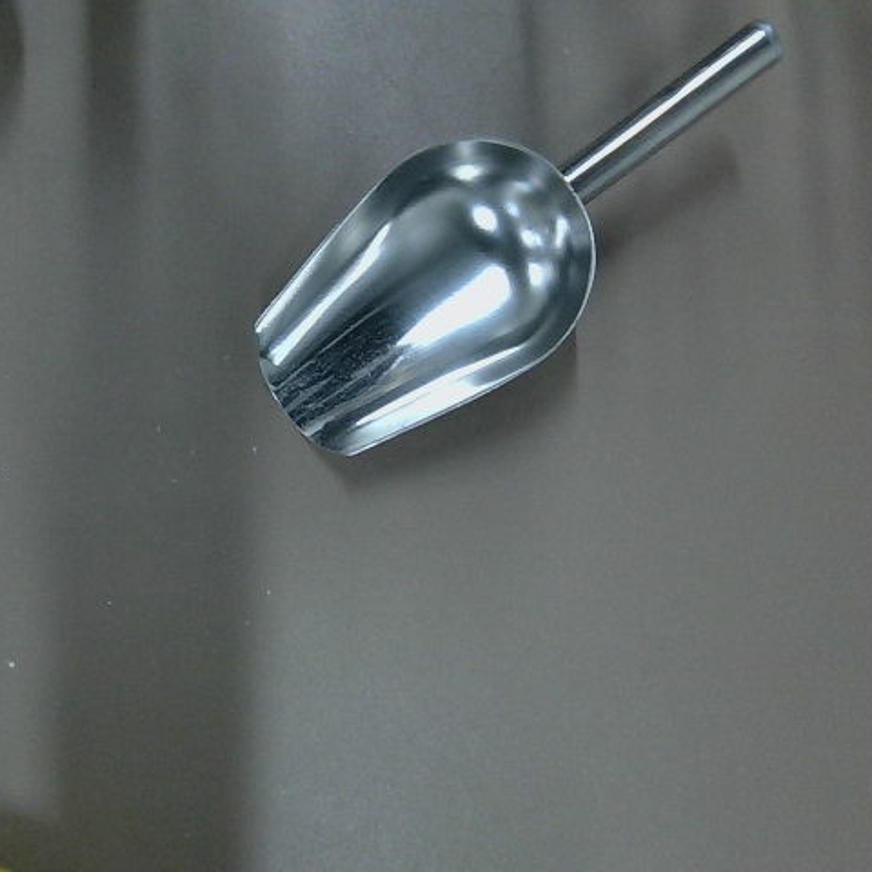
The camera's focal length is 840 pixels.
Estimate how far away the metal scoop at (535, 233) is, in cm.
32.4
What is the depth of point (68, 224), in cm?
37.1
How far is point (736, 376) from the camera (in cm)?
35.9
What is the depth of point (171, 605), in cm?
36.3
